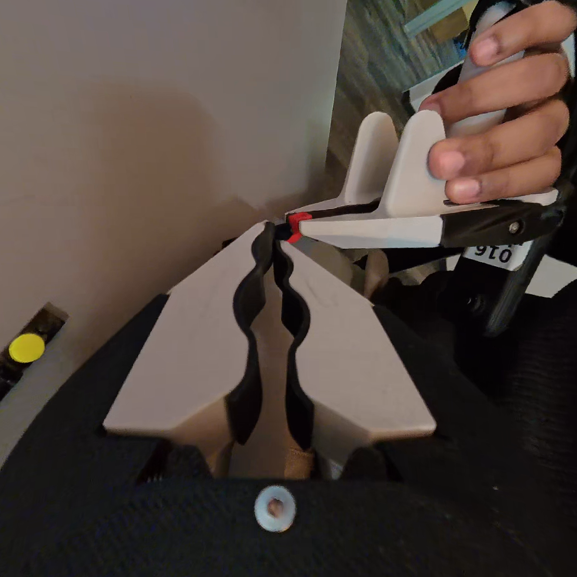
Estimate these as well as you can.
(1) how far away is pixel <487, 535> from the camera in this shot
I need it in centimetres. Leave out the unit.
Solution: 5.0
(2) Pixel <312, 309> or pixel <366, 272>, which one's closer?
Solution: pixel <312, 309>
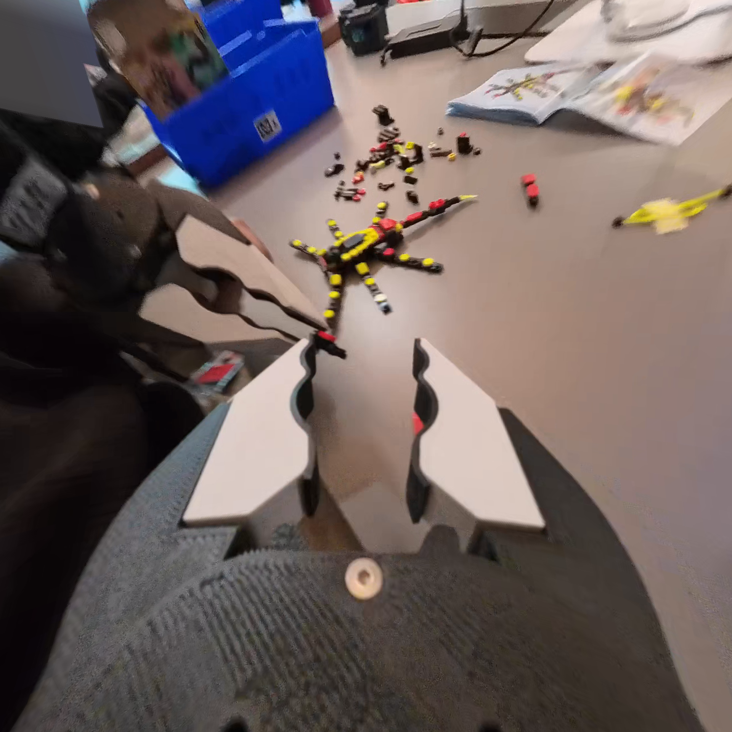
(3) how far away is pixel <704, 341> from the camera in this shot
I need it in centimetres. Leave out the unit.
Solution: 17.5
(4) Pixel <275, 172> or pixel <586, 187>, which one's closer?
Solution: pixel <586, 187>
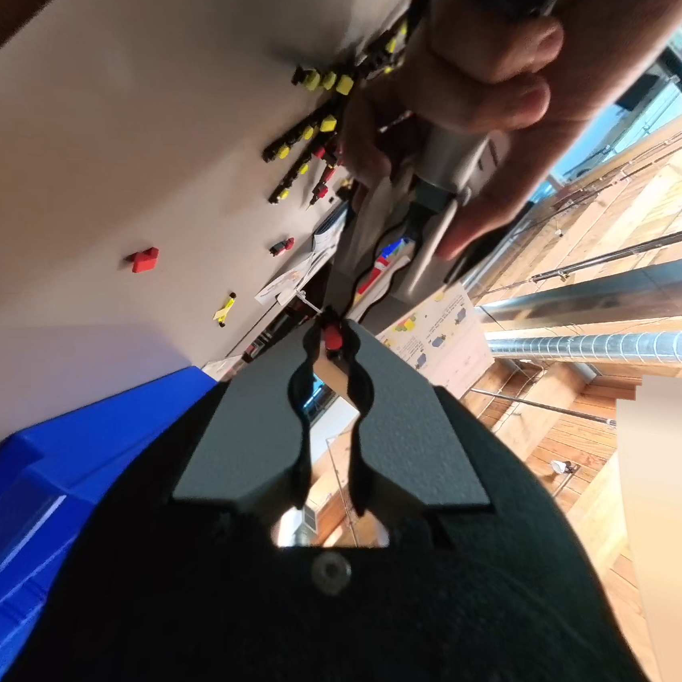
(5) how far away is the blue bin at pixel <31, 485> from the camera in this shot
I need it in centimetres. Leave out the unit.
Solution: 17.6
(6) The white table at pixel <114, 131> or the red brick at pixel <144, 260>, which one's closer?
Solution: white table
